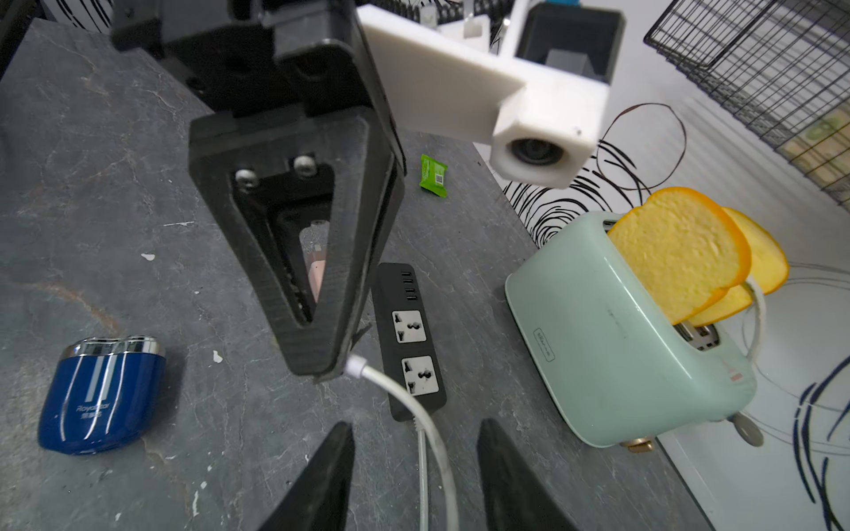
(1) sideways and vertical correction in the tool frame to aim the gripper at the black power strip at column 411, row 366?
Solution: left by 0.3 inches and down by 5.1 inches
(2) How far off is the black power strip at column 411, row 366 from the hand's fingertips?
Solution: 8.1 inches
